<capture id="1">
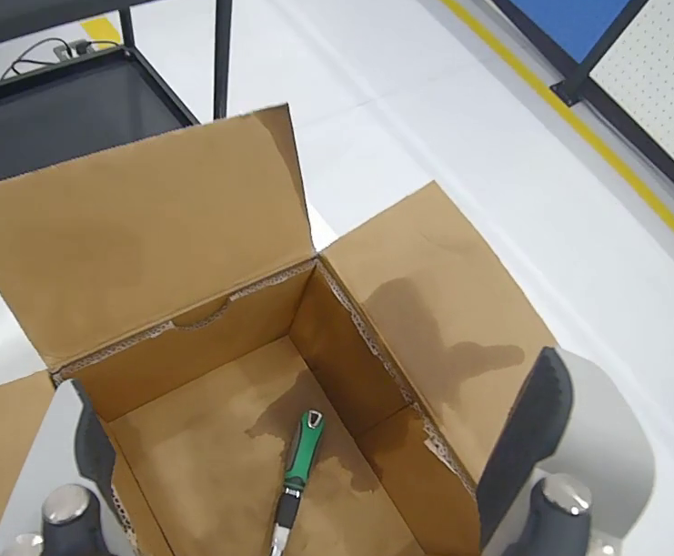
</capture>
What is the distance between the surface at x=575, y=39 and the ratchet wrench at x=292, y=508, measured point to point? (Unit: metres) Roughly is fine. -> 2.4
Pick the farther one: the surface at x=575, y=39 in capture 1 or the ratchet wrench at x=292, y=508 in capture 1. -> surface at x=575, y=39 in capture 1
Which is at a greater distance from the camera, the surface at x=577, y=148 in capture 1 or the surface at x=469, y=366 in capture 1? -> surface at x=577, y=148 in capture 1
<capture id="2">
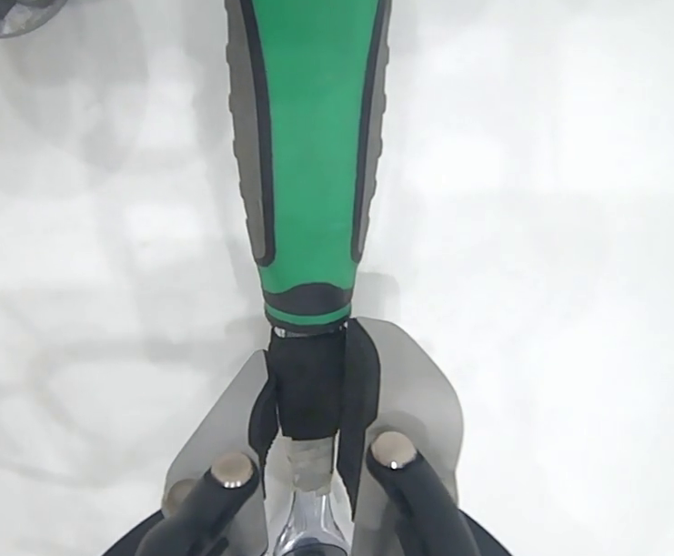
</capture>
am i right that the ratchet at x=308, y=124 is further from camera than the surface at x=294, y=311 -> No
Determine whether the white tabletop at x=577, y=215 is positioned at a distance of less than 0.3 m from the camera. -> Yes
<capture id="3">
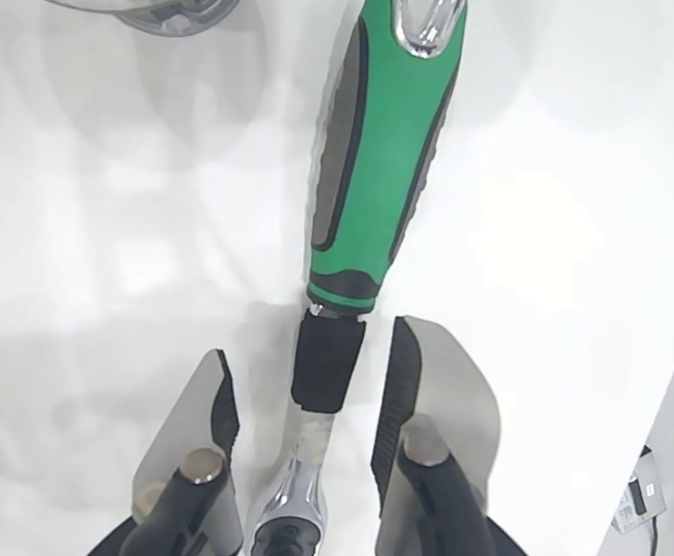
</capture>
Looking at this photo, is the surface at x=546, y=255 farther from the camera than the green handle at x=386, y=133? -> Yes
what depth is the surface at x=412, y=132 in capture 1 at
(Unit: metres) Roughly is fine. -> 1.7
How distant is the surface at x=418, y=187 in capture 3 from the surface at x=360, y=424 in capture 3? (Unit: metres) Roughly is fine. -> 0.1
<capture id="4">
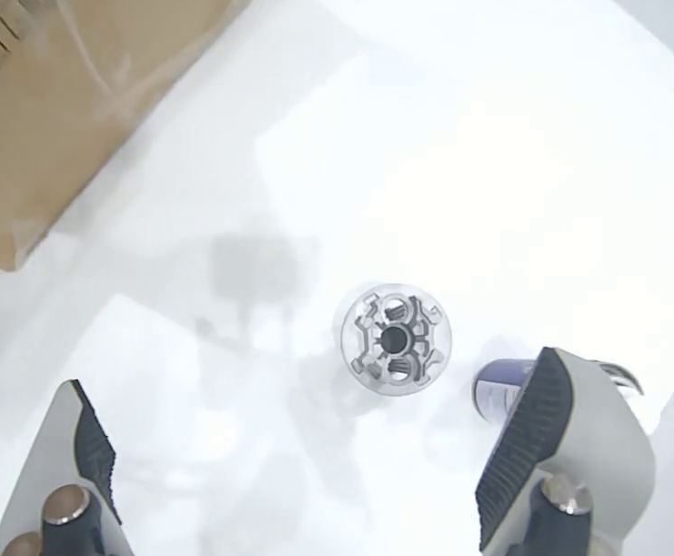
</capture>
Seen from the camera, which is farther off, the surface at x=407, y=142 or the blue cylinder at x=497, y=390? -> surface at x=407, y=142
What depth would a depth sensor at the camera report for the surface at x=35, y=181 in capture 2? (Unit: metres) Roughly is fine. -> 0.1
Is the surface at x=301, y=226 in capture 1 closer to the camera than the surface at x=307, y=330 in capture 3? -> No
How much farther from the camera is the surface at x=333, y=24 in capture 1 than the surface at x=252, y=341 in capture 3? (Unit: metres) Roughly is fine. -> 1.7
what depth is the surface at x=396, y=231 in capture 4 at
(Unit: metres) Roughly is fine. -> 0.3
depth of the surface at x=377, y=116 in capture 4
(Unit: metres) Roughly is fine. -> 0.3
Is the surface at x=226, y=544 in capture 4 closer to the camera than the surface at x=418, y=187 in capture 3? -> No
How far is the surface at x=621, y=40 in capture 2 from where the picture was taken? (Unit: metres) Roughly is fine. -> 0.1
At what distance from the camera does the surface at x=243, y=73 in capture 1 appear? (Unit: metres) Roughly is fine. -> 1.6
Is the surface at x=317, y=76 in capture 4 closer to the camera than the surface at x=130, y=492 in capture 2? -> No
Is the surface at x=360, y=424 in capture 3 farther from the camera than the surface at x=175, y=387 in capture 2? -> Yes
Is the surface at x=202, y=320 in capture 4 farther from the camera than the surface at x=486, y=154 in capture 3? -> Yes
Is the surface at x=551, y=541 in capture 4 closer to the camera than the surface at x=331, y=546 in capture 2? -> Yes
